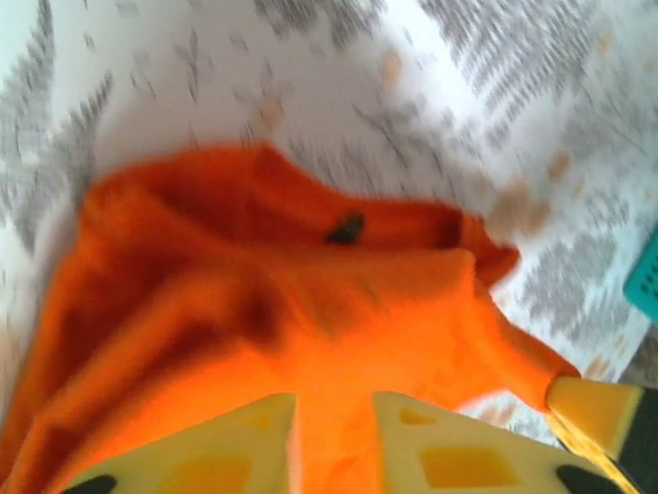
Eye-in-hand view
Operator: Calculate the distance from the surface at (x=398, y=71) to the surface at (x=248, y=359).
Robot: Approx. 0.136 m.
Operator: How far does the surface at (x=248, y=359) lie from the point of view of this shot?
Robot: Approx. 0.179 m.
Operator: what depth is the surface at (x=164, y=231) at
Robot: Approx. 0.170 m.
